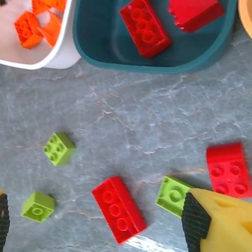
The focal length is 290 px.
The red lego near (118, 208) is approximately 4 centimetres in width.
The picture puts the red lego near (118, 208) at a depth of 31 centimetres.
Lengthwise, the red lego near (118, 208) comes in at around 6 centimetres.
